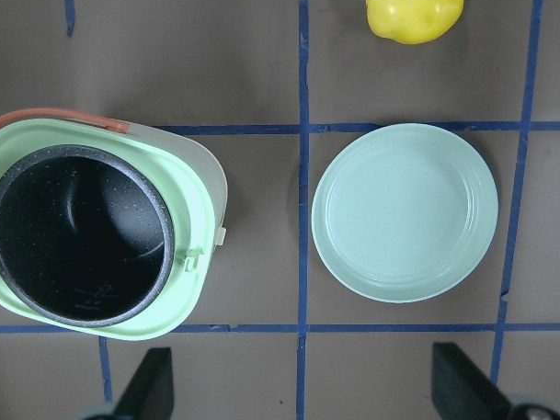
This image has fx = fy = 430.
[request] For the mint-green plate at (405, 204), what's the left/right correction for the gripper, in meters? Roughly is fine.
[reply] Right: 0.14 m
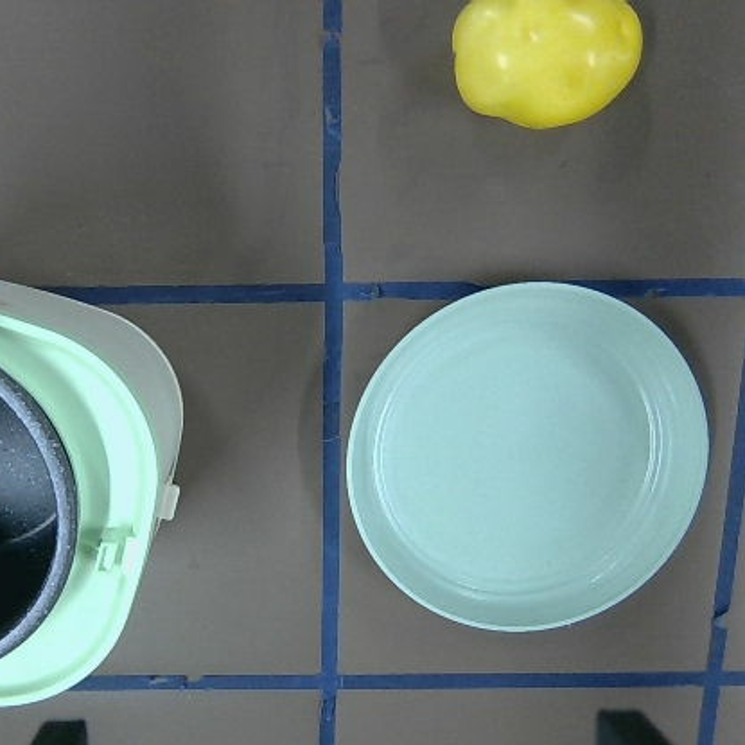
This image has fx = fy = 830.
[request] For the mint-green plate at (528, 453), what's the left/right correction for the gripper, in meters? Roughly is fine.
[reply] Right: 0.13 m
